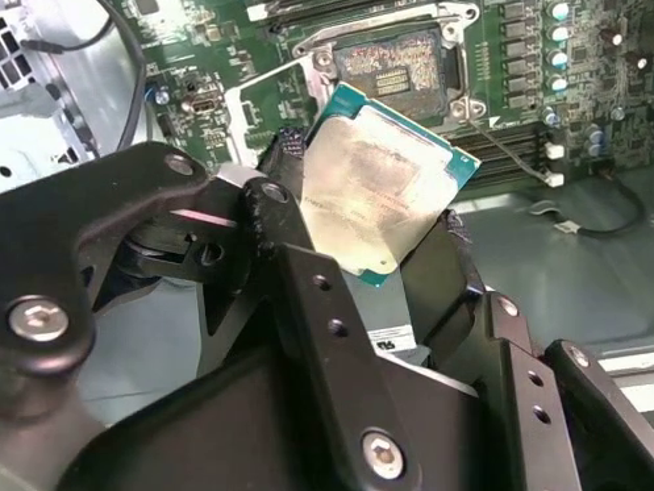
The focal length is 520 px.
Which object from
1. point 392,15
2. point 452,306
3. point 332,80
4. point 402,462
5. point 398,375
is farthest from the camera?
point 332,80

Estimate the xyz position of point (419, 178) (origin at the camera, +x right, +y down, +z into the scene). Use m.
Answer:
(0.025, -0.018, 0.141)

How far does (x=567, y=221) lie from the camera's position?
309 mm

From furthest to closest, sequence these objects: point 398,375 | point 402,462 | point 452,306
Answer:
1. point 452,306
2. point 398,375
3. point 402,462

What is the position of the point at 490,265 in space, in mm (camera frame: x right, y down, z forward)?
(94, 11, 300)

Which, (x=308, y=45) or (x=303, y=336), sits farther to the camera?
(x=308, y=45)

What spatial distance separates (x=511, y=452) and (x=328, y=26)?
9.98 inches

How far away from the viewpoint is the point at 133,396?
27.0cm

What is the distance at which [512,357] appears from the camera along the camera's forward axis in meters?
0.096

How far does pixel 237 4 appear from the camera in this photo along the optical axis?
0.901 feet

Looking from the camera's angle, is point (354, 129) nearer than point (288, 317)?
No

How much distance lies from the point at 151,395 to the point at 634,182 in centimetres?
30.6

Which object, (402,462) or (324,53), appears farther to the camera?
(324,53)

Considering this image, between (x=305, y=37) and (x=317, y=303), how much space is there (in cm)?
23.7

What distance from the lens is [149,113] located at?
0.327 m

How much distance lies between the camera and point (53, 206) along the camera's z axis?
0.253 feet

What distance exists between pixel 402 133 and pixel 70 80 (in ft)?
0.865

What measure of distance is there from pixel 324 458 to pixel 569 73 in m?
0.296

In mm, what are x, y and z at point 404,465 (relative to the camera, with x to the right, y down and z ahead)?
(9, 26, 63)

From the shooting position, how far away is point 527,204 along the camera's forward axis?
336mm

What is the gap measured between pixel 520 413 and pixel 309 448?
3.7 cm

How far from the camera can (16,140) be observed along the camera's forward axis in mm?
236

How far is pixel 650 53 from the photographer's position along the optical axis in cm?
27.9
